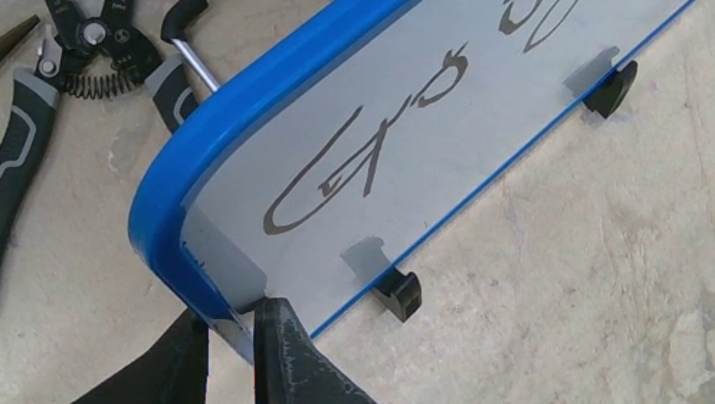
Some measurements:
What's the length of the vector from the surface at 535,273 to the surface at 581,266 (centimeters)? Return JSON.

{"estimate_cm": 2.7}

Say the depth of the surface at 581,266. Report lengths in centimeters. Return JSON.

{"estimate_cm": 33.2}

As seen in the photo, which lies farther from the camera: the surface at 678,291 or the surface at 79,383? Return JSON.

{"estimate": "surface at 678,291"}

